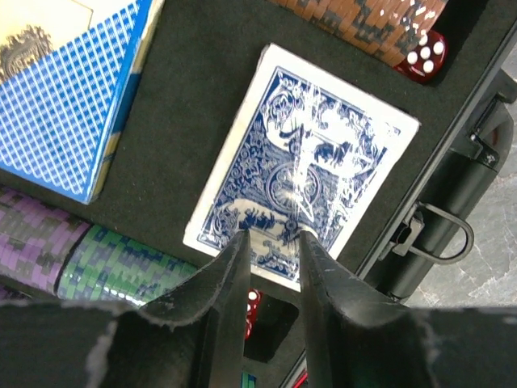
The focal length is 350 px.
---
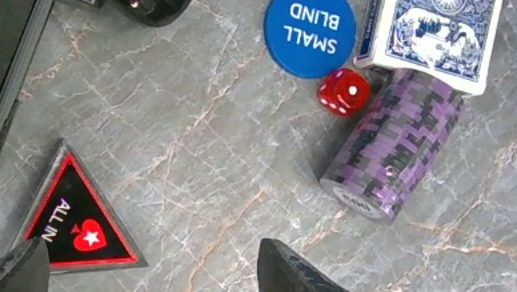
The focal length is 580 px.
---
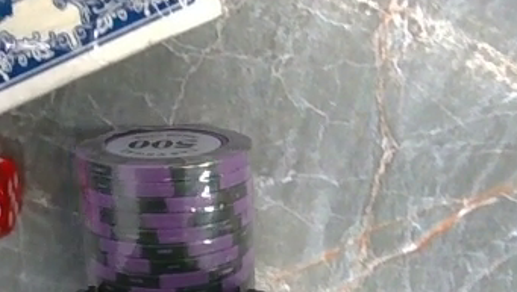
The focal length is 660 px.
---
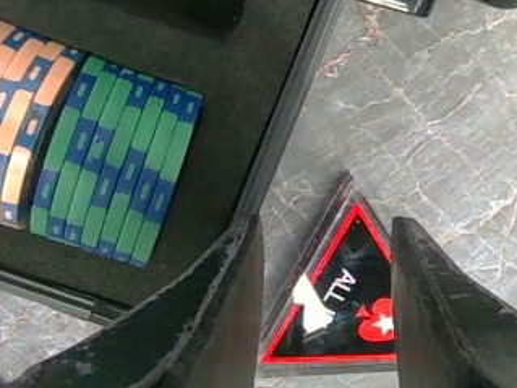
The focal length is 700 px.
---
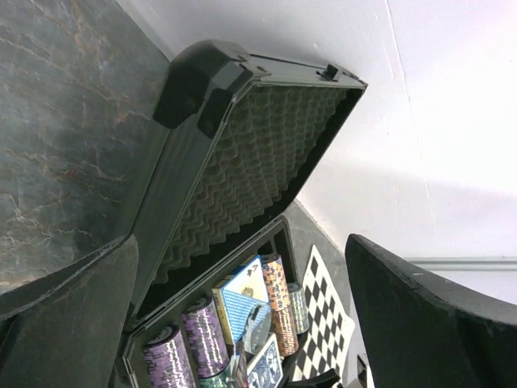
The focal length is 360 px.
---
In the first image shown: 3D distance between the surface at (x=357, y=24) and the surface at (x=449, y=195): 110 mm
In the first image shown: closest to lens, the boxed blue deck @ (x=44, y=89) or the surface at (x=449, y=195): The boxed blue deck @ (x=44, y=89)
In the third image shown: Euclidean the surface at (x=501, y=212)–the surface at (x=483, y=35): 49 mm
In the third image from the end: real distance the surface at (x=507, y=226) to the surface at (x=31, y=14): 137 mm
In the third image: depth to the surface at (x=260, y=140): 172 mm
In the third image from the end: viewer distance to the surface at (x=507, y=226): 190 mm
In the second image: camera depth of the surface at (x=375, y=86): 315 mm
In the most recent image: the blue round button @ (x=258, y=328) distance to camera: 422 mm
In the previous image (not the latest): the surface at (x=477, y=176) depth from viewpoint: 200 mm
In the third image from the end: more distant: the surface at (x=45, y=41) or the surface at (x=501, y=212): The surface at (x=501, y=212)
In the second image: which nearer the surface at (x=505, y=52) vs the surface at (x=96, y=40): The surface at (x=96, y=40)
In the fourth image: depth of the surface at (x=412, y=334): 107 mm
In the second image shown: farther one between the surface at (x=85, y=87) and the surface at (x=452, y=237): The surface at (x=452, y=237)
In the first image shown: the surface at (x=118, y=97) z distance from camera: 133 mm
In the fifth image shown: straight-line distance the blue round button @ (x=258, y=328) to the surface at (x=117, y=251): 334 mm
